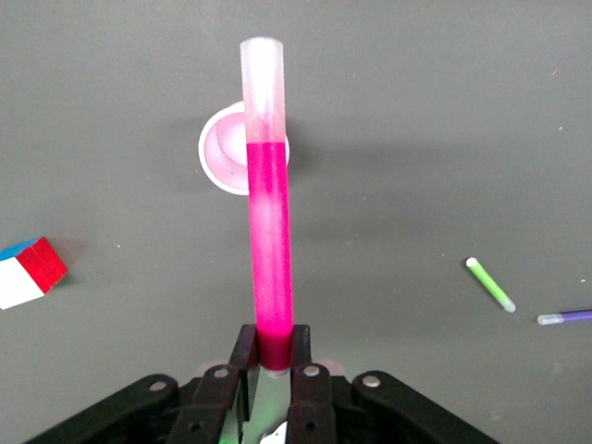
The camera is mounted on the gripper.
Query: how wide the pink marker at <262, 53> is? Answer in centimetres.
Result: 1.5 centimetres
